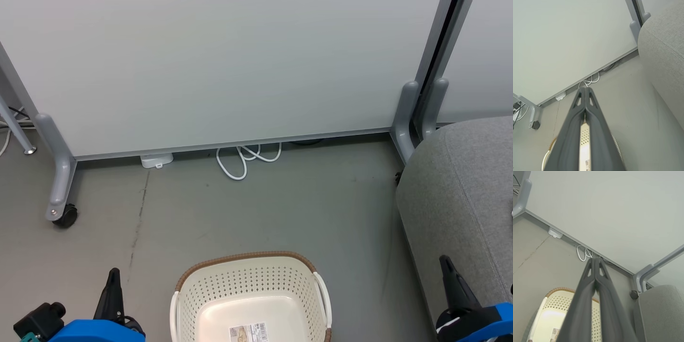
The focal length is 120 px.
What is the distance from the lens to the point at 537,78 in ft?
2.60

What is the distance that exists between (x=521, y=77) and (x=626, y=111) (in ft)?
2.39

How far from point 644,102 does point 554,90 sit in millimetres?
647

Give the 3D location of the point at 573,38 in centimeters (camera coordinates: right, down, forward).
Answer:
(-14.6, -27.5, 66.3)

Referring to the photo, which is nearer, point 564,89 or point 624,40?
point 624,40

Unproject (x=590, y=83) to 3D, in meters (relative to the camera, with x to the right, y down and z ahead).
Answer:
(-0.060, -0.016, 0.900)

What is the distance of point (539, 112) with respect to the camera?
1011 millimetres

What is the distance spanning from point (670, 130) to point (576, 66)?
0.62 metres

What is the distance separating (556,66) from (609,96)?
40.7 cm

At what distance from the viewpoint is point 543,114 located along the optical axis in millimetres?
956

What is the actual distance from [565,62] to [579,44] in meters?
0.15

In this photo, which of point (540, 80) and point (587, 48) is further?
point (540, 80)

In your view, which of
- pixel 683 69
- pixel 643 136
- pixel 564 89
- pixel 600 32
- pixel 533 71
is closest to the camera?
pixel 683 69

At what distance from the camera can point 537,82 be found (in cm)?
81.2

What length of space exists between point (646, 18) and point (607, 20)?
223 millimetres

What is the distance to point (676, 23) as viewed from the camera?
0.956 ft

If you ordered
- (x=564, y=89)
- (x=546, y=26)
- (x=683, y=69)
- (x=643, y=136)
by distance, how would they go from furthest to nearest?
(x=564, y=89) > (x=546, y=26) > (x=643, y=136) > (x=683, y=69)

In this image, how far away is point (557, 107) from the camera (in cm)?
92.6

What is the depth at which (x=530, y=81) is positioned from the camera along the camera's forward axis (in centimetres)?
79.6

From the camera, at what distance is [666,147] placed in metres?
0.45

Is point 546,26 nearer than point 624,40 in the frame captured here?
Yes

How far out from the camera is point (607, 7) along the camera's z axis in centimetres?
59.7

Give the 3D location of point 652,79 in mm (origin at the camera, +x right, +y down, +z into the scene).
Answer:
(194, -21, 440)
